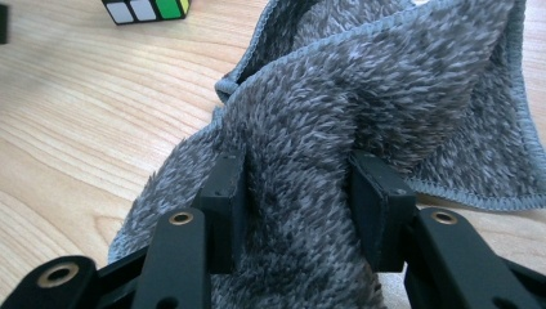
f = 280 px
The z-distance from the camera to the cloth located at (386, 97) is 8 centimeters.
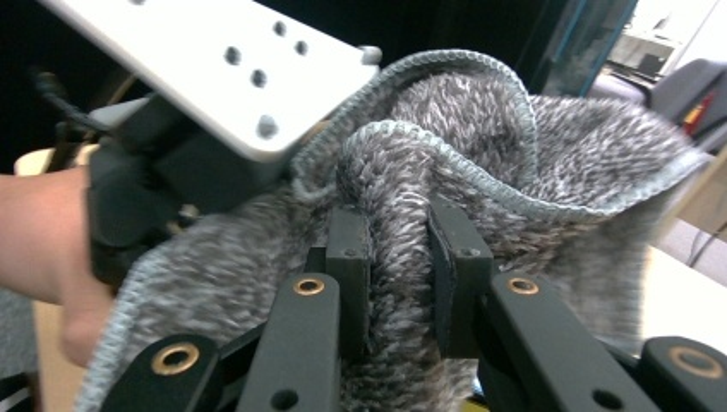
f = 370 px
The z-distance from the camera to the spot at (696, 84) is 244 centimeters.
